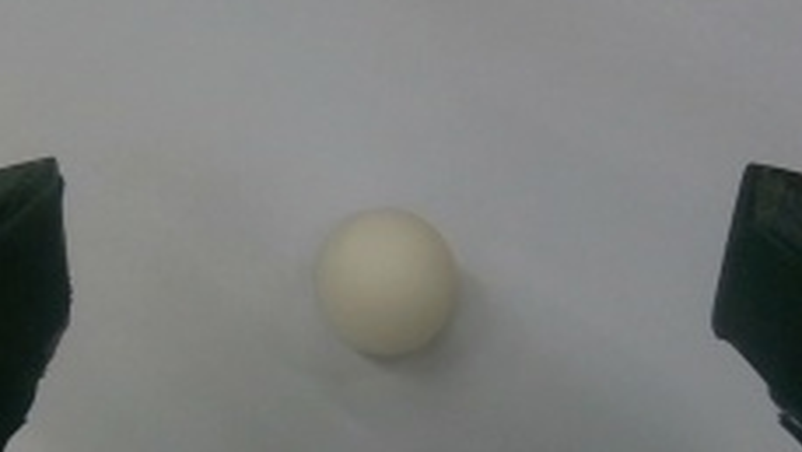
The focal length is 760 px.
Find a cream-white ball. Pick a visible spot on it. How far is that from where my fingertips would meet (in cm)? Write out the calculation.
Where the fingertips would meet: pixel (374, 201), depth ≈ 11.2 cm
Cream-white ball: pixel (383, 271), depth ≈ 19.7 cm
Forward = object depth - fingertip depth = 19.7 - 11.2 = 8.5 cm
Right of the fingertips ≈ 0.9 cm
Down from the fingertips ≈ 2.3 cm
Distance = sqrt(forward^2 + right^2 + down^2) = sqrt(8.5^2 + 0.9^2 + 2.3^2) = 8.9 cm
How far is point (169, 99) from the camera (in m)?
0.284
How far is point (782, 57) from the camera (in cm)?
29.9
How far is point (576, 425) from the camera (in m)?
0.208
